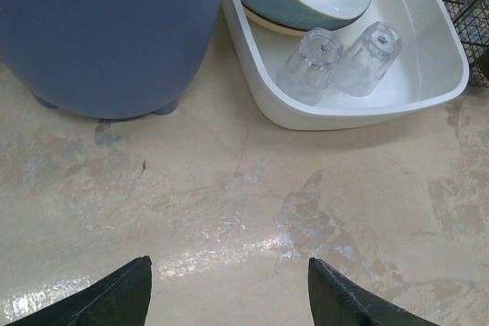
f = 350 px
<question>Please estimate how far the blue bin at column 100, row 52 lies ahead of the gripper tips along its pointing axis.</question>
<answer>17 cm</answer>
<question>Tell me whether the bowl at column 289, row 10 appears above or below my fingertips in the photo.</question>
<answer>Above</answer>
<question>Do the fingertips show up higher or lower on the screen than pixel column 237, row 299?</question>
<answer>Higher</answer>
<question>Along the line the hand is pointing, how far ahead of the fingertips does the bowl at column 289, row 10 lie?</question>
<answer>34 cm</answer>
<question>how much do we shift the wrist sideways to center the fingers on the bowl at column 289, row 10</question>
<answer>Right by 6 cm</answer>
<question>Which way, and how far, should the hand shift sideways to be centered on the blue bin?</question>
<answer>Left by 10 cm</answer>
